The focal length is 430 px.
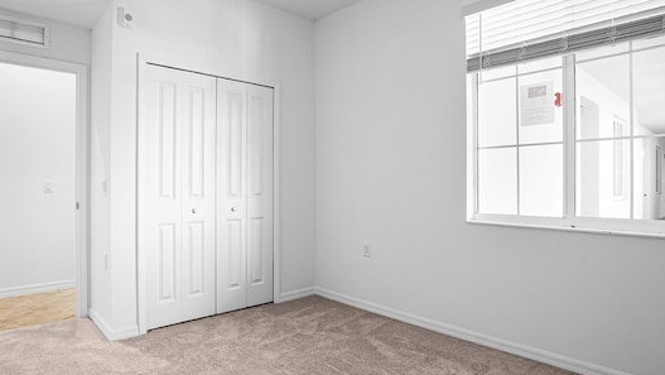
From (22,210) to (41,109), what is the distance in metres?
1.02

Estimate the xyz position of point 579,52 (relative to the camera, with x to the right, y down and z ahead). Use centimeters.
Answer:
(143, -78, 251)

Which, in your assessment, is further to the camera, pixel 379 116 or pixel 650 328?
pixel 379 116

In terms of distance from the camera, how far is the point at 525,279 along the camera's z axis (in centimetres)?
266

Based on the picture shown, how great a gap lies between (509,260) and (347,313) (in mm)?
1391

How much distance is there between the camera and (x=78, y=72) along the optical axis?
3.43 meters

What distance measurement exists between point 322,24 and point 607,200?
2.82 meters

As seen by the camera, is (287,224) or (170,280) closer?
(170,280)

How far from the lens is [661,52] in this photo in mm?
2288

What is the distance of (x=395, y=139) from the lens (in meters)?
3.40

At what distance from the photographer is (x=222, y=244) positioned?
3.52 meters

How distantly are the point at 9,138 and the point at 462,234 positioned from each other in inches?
168

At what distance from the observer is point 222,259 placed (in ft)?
11.5

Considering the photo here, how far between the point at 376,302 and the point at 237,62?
7.59 ft

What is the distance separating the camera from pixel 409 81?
3.30m

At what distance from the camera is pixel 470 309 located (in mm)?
2927

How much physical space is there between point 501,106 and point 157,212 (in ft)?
8.36

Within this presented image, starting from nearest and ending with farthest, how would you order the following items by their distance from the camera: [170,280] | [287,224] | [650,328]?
1. [650,328]
2. [170,280]
3. [287,224]

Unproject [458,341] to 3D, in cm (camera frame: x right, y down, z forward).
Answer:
(86, 105, 291)

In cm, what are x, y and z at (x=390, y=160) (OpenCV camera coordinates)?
(47, -21, 345)

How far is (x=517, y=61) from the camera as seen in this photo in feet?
8.95

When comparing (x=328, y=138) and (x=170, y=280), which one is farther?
(x=328, y=138)

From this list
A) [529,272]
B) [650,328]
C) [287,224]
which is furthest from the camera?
[287,224]
